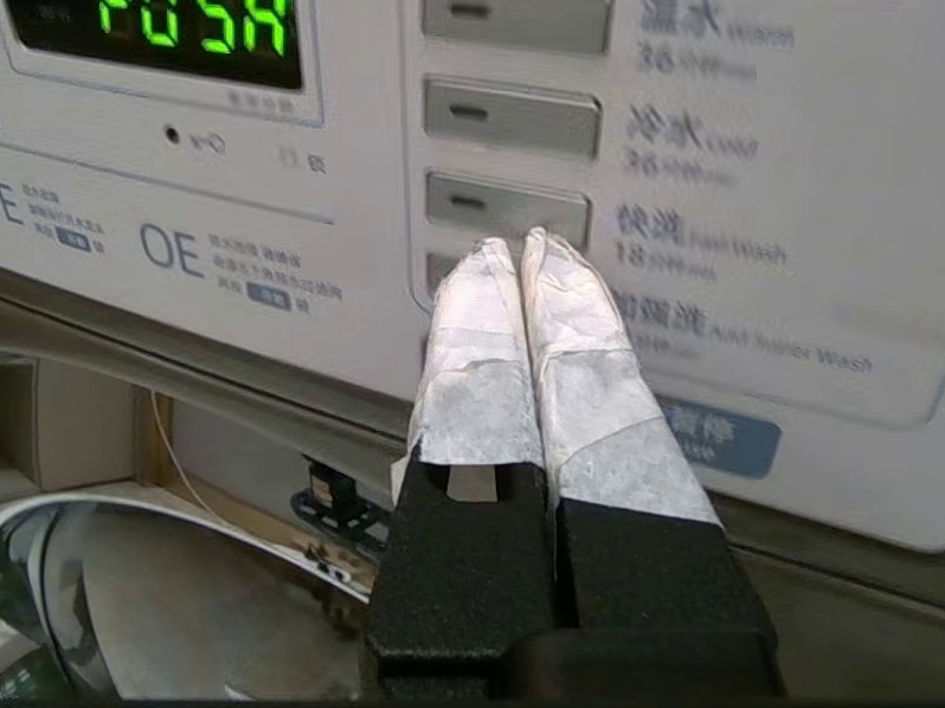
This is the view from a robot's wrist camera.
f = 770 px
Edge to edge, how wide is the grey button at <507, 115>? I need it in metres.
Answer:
0.010m
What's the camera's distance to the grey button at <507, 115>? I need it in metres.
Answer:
0.129m
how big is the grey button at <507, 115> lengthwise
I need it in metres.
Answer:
0.031m
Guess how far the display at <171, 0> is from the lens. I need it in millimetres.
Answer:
145mm
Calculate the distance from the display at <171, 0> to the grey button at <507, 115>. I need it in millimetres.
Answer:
70mm
